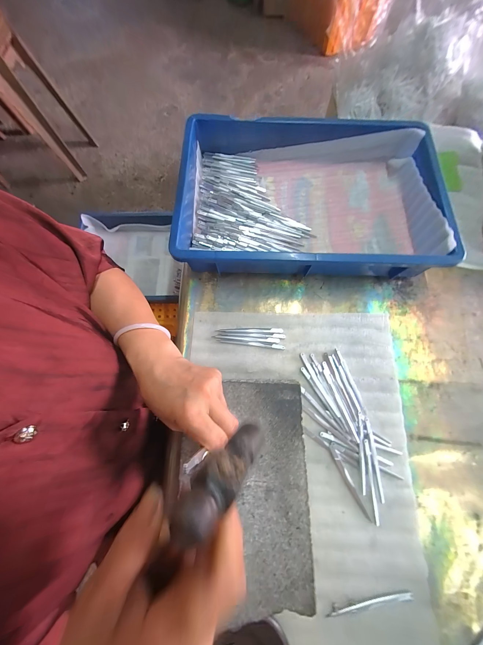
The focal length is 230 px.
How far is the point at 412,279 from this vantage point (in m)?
0.400

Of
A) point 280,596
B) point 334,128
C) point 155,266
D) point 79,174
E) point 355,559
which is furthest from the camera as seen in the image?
point 79,174

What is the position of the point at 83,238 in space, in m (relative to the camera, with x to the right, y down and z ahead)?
(-0.207, -0.110, 0.297)

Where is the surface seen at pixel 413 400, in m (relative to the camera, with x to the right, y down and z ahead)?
(0.261, 0.118, 0.343)

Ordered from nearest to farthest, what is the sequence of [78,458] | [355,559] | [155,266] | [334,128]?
[78,458] < [355,559] < [334,128] < [155,266]

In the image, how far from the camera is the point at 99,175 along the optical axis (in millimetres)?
1181

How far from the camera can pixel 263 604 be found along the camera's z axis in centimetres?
23.3

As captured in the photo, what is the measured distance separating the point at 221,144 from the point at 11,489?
0.550 m

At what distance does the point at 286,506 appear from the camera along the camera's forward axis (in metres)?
0.256

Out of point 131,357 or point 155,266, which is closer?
point 131,357

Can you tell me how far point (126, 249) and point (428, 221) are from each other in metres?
0.784

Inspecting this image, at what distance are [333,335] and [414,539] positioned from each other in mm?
280

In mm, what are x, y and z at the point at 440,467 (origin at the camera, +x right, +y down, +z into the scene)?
(281, 205, 320)

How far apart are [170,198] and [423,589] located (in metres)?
1.405

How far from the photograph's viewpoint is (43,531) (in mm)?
170

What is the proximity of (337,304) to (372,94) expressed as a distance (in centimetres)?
84.1

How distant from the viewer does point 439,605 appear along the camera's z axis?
0.906ft

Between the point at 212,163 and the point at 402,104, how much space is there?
0.768 m

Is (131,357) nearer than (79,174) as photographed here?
Yes

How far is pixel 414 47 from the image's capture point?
0.668 metres

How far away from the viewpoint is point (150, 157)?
125.8cm

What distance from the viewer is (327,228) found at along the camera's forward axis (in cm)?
41.8

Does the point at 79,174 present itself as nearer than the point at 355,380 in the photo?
No
